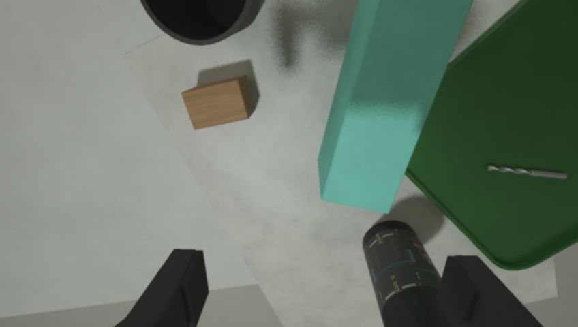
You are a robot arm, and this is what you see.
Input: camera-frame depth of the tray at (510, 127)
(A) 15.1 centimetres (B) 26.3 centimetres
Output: B
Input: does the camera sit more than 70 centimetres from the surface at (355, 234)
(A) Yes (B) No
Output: B
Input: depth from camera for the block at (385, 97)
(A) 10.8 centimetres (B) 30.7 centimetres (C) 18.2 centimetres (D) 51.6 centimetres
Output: C
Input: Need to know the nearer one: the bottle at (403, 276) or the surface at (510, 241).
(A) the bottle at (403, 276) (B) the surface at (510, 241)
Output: A
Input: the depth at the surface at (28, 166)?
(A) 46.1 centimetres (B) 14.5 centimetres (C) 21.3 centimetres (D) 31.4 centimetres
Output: D
